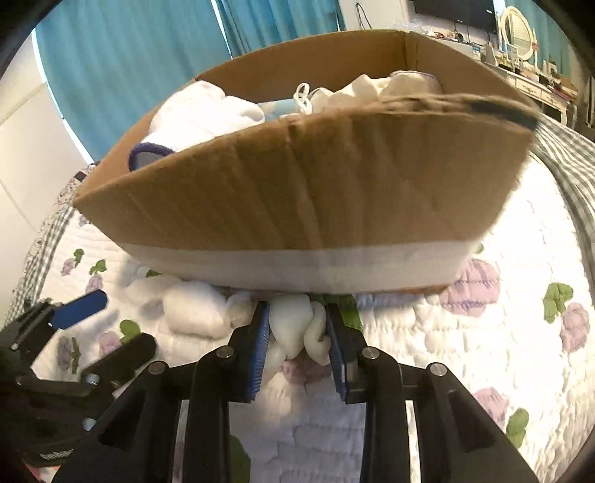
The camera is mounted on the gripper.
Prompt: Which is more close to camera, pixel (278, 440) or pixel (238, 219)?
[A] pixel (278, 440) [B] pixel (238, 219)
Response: [B] pixel (238, 219)

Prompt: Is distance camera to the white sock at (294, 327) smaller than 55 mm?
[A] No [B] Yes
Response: [A] No

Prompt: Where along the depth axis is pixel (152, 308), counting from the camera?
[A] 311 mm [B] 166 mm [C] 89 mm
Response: [B] 166 mm

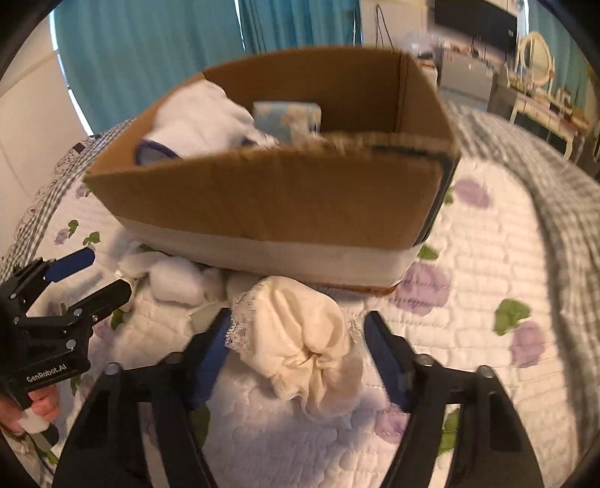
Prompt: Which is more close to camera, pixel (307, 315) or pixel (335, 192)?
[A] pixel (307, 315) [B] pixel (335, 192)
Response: [B] pixel (335, 192)

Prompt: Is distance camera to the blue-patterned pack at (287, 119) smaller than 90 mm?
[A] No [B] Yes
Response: [A] No

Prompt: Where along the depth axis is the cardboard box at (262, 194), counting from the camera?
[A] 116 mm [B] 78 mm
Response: [B] 78 mm

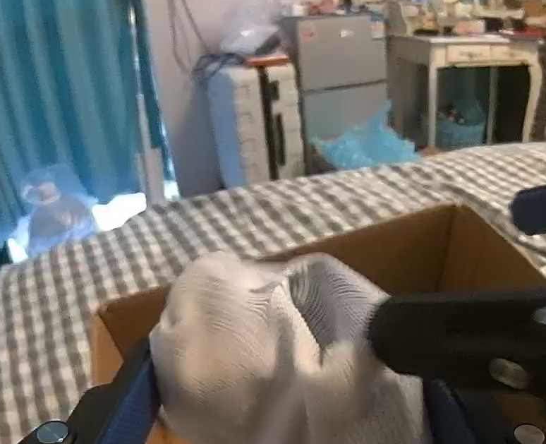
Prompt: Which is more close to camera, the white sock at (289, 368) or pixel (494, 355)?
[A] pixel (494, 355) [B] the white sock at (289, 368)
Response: [A] pixel (494, 355)

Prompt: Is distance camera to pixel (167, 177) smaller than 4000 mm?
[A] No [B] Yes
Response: [B] Yes

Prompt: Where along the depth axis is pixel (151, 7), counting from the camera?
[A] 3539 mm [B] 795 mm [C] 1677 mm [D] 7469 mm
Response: [C] 1677 mm

